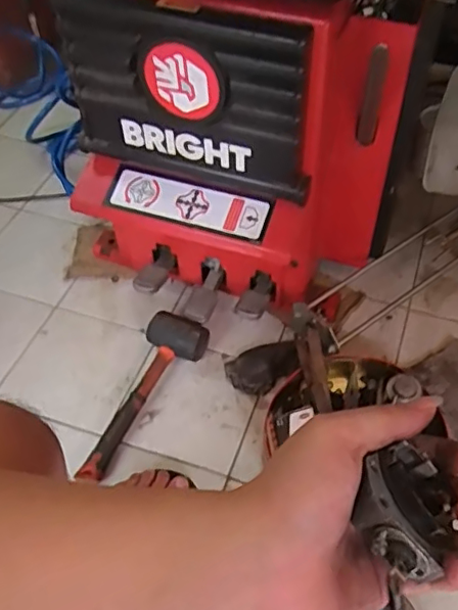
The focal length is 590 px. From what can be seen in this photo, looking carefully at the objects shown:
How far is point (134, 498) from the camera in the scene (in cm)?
26.1

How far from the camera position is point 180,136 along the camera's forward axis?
31.71 inches

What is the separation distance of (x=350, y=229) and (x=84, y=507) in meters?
0.791

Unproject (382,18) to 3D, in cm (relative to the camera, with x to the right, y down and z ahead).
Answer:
(19.9, -37.0, 75.3)

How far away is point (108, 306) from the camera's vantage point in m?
1.061

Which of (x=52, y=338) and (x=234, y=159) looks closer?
(x=234, y=159)

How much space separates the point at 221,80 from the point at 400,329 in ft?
1.757

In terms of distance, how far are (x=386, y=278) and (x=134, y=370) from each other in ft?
1.596

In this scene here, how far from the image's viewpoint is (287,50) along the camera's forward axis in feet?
2.190

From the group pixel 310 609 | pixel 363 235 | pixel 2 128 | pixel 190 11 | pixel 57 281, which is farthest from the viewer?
pixel 2 128

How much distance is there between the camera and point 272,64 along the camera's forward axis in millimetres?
683

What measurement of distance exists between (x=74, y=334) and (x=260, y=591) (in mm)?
836

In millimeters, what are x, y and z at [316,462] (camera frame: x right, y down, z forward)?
(37, 66, 245)

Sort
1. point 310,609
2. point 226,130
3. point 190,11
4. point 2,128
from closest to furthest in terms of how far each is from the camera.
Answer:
1. point 310,609
2. point 190,11
3. point 226,130
4. point 2,128

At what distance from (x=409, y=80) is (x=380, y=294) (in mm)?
398

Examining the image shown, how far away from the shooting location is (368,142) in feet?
2.767

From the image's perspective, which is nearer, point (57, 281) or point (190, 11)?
point (190, 11)

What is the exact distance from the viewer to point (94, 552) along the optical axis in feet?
0.807

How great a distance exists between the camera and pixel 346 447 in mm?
254

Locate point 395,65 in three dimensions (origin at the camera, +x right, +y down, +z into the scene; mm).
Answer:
(220, -317, 770)

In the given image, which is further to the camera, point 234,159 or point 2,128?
point 2,128

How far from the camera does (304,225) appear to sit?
32.79 inches

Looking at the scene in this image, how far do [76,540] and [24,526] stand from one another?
2.4 cm
